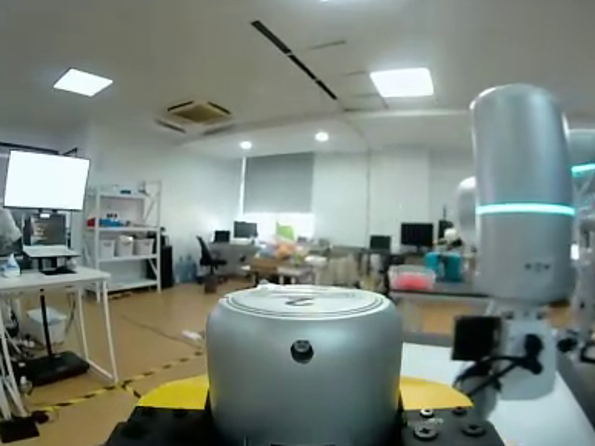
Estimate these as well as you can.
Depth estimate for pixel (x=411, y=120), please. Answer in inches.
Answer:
Looks like 157.8 in.
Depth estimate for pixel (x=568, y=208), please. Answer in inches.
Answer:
Looks like 8.0 in.
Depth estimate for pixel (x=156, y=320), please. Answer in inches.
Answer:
Looks like 126.2 in.
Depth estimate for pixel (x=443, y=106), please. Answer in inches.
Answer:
Looks like 142.6 in.
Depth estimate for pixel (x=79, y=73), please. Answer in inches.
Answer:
Looks like 101.8 in.
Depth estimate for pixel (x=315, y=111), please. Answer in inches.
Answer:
Looks like 166.9 in.
